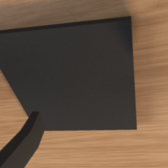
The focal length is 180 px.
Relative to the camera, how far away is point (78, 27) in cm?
11.4

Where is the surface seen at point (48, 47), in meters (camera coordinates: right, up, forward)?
(-0.024, 0.026, 0.128)

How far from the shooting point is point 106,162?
225mm

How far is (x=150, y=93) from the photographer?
0.15 m

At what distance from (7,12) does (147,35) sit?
97 mm

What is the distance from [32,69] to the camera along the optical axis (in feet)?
0.47

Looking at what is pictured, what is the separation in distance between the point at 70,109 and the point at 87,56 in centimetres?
5.9

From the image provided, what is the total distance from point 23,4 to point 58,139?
14.6 cm

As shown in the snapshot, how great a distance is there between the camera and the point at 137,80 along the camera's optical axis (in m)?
0.14

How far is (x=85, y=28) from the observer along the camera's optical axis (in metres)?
0.11

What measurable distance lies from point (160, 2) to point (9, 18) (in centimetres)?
10.2

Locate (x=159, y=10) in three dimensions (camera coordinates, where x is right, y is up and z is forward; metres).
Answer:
(0.047, 0.046, 0.105)

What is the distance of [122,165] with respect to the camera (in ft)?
0.73

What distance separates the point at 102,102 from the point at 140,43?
0.193ft

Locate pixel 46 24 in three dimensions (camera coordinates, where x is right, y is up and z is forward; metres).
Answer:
(-0.026, 0.042, 0.127)

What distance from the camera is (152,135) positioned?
0.18 m

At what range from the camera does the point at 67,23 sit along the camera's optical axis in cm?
12.2
